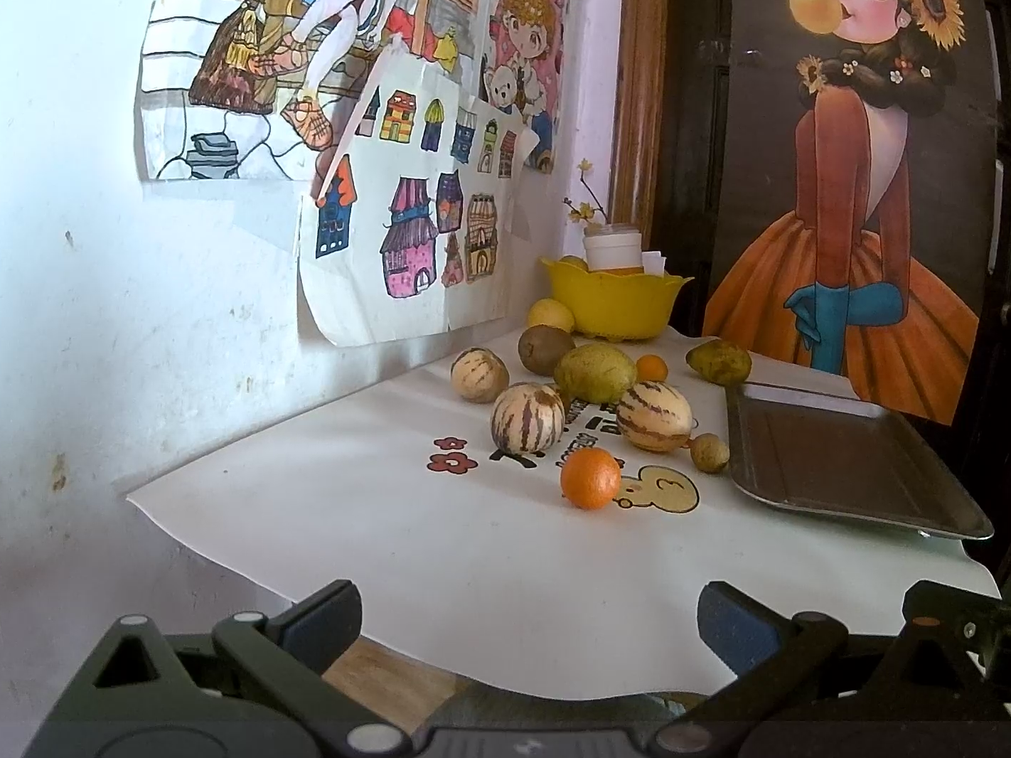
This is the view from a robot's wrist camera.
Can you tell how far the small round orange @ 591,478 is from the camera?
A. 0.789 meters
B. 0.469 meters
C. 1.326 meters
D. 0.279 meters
D.
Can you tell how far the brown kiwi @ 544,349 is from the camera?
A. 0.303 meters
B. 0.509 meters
B.
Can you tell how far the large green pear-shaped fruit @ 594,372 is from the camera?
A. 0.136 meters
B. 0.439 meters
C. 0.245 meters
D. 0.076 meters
B.
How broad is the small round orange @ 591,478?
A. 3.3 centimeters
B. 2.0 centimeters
A.
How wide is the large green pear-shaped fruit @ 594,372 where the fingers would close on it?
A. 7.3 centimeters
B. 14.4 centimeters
A.
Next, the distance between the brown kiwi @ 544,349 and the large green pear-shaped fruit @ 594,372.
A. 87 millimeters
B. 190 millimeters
A.
